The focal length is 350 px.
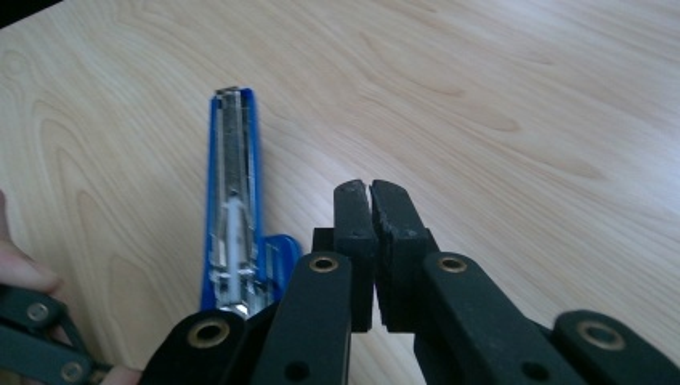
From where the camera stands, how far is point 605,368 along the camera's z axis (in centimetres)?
4.8

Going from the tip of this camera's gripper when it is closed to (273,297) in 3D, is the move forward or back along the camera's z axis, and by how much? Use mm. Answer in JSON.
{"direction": "forward", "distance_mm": 41}

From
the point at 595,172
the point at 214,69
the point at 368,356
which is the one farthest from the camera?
the point at 214,69

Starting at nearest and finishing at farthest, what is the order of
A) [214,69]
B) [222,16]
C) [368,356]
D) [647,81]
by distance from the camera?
[368,356], [647,81], [214,69], [222,16]

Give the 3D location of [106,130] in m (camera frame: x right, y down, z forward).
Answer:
(-0.166, -0.044, 0.246)

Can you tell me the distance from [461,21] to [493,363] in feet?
0.907

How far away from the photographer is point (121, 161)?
0.752 ft

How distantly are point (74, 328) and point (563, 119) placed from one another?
0.841 ft

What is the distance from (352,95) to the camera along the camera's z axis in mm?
236

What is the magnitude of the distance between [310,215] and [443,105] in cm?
11.2

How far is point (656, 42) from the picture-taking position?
0.754 feet

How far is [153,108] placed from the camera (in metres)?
0.254

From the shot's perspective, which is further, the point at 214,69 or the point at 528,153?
the point at 214,69

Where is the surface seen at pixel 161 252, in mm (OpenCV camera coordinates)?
(-97, 33, 190)

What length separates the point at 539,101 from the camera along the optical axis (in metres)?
0.215

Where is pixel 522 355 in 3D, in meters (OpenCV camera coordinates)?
(0.025, 0.023, 0.048)

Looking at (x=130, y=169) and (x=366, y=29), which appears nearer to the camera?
(x=130, y=169)

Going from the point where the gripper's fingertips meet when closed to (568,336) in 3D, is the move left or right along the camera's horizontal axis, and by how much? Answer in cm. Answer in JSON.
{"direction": "right", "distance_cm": 2.6}

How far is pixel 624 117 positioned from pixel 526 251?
0.359 ft

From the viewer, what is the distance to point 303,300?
5.9cm

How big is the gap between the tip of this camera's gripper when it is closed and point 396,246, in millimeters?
37

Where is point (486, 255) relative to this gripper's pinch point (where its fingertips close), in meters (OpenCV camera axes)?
(0.062, 0.024, 0.055)

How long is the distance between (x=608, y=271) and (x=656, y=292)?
1.8 cm

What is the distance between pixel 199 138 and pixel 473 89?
18.3cm

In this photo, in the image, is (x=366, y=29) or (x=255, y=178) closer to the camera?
(x=255, y=178)

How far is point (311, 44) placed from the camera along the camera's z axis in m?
0.271

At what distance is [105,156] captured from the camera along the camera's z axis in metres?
0.233
